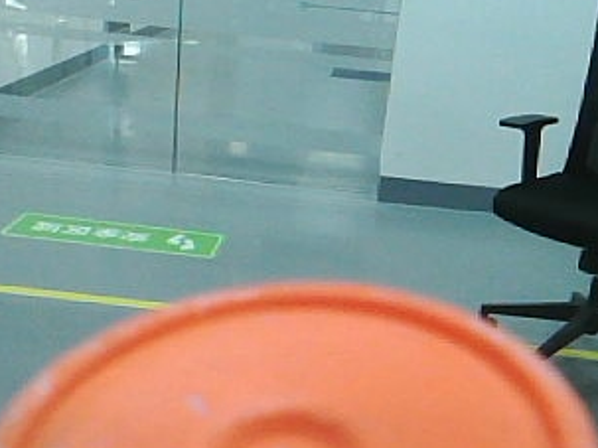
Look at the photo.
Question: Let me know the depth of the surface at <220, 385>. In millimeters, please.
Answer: 84 mm, roughly.

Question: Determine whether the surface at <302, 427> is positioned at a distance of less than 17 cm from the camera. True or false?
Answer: true

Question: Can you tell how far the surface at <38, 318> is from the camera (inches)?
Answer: 105 in.

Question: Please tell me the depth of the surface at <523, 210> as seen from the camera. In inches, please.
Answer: About 100 in.

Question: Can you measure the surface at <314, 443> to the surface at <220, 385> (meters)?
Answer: 0.01 m

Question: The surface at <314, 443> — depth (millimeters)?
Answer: Its depth is about 79 mm.

